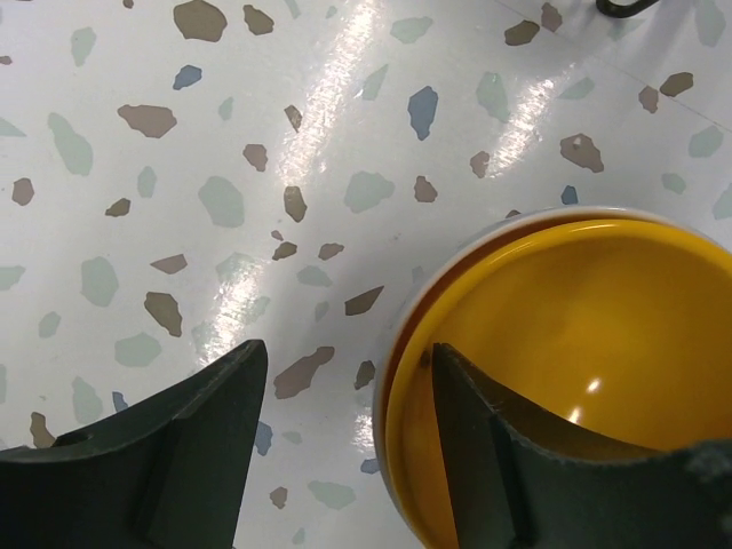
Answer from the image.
Tell me the distance from the viewpoint to point (578,304).
Answer:
15.1 cm
Tell me the distance from the viewpoint to point (653,269).
Answer:
13.7 cm
Tell me the distance from the viewpoint to point (591,291).
Answer:
14.8 cm
Tell me the distance from the viewpoint to point (201,316).
Answer:
17.9 cm
